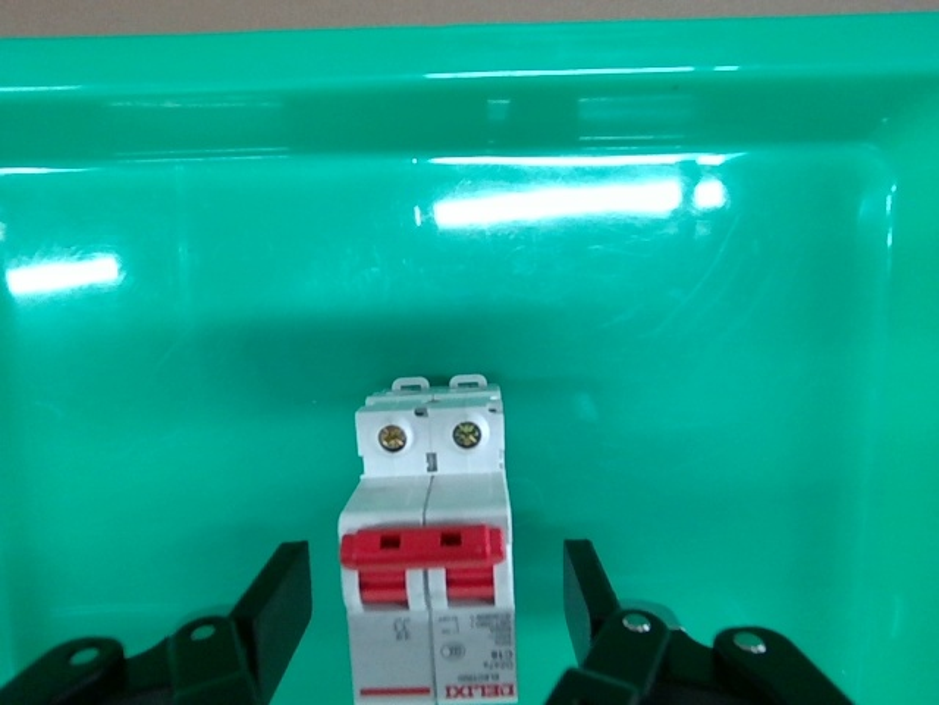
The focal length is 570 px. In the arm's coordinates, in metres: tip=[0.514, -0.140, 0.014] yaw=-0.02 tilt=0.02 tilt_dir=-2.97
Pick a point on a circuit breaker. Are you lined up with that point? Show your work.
Circuit breaker: pixel (426, 567)
Where the gripper would land: (435, 561)
Offset right in the picture ≈ 0.003 m
Offset up in the picture ≈ 0.020 m
Picture right, in the arm's axes = (cos(yaw), sin(yaw)) = (cos(-0.02), sin(-0.02)) = (1.000, -0.020)
Picture up, in the arm's axes = (-sin(yaw), cos(yaw)) = (0.020, 1.000)
Move = offset right · picture right + offset up · picture up = 0.003 · (1.000, -0.020) + 0.020 · (0.020, 1.000) = (0.003, 0.020) m
Goal = tip + move = (0.514, -0.140) + (0.003, 0.020) = (0.517, -0.120) m
Length of the move = √(0.003² + 0.020²) = 0.02022 m
Lined up (within 0.02 m)? 0.02022 ≥ 0.02, so no
